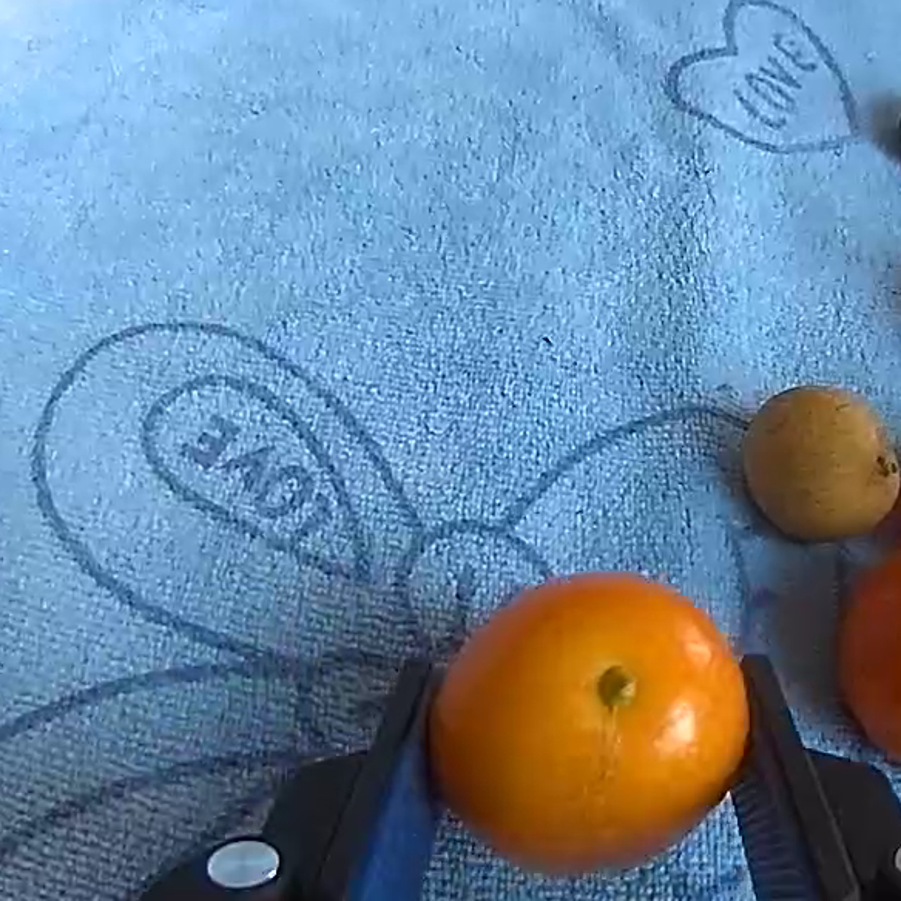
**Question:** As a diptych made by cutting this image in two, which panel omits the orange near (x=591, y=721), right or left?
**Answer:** left

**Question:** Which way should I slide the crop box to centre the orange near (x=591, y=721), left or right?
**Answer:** right

